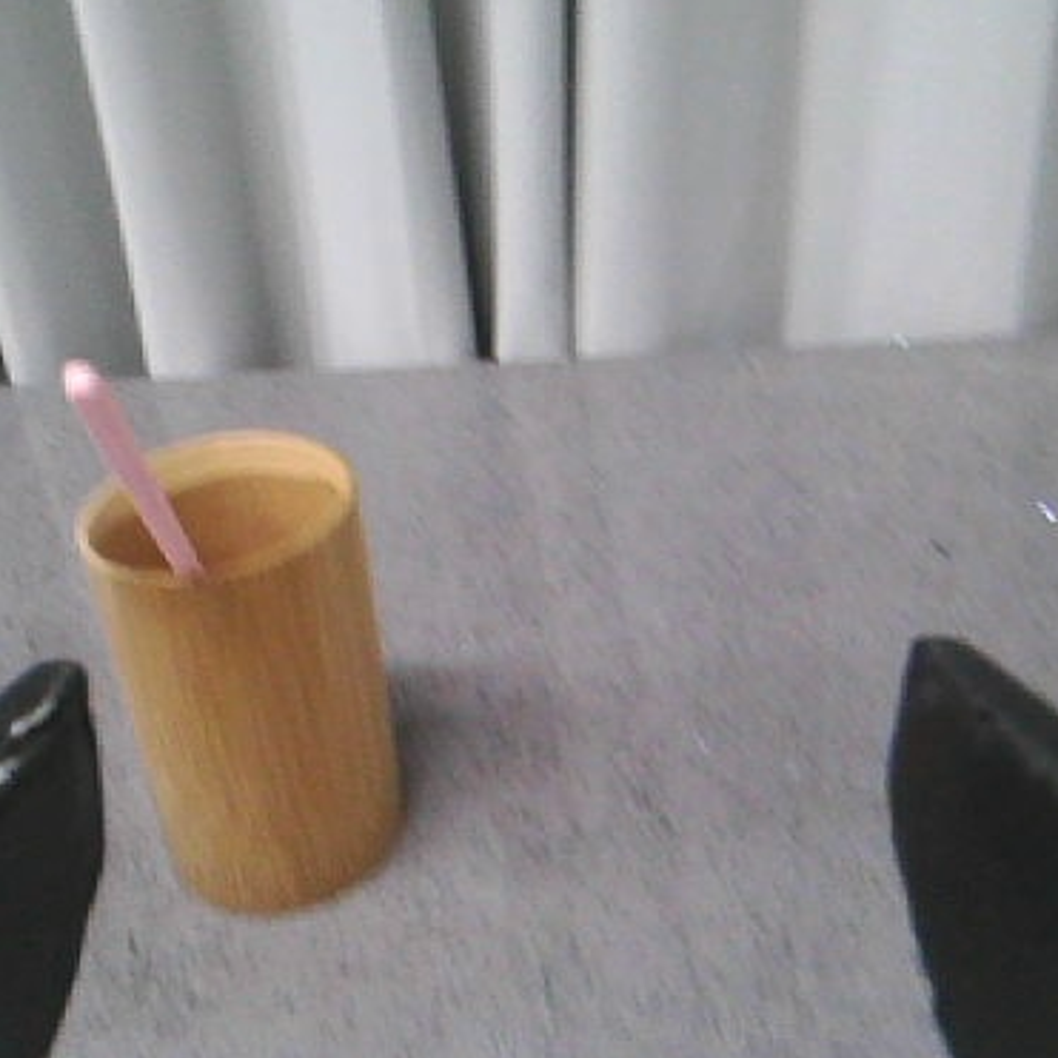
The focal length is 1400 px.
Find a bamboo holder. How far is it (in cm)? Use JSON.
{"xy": [249, 660], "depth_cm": 40.4}
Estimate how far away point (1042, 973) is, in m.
0.09
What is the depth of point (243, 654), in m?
0.40
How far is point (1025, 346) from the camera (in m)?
0.73
